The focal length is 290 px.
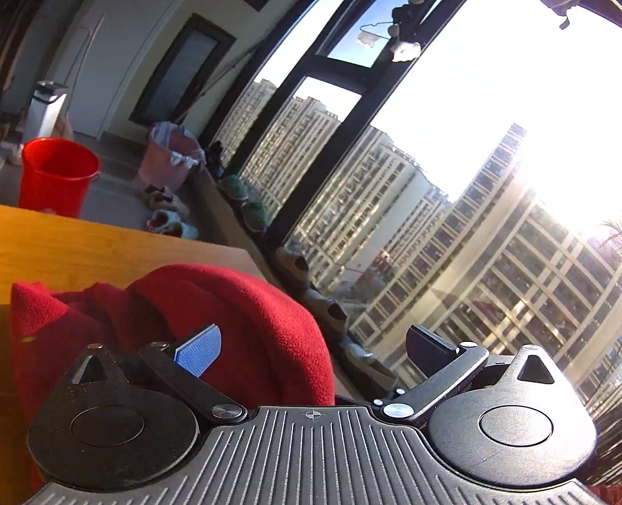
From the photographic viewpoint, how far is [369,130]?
1.229 m

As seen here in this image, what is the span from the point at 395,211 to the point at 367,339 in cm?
53.6

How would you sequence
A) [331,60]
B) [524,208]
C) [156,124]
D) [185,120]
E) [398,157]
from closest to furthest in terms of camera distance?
[524,208] → [398,157] → [331,60] → [156,124] → [185,120]

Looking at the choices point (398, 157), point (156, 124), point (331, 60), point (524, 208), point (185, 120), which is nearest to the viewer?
point (524, 208)

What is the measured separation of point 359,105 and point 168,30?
1649 millimetres

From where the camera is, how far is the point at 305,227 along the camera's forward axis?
4.590 feet

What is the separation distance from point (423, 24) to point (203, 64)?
5.548ft

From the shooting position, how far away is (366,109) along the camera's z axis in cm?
119.7

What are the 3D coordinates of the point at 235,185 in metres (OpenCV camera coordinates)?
(-0.455, -0.416, 1.661)

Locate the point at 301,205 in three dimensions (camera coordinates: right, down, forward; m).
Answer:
(-0.047, -0.233, 1.355)

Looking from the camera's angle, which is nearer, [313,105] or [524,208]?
[524,208]

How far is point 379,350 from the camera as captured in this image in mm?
1118

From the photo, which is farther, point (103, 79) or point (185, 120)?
point (185, 120)

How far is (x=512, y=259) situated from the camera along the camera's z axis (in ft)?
2.777

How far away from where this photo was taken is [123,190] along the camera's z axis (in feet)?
4.741

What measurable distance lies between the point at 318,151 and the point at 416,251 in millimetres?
729

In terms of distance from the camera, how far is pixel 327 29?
1437mm

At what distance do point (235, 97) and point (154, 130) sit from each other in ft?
2.440

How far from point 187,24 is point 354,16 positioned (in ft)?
4.085

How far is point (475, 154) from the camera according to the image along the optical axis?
941 mm

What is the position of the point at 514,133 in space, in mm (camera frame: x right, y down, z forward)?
(771, -464, 839)

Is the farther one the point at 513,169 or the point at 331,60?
the point at 331,60

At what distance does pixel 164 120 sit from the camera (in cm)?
199.3
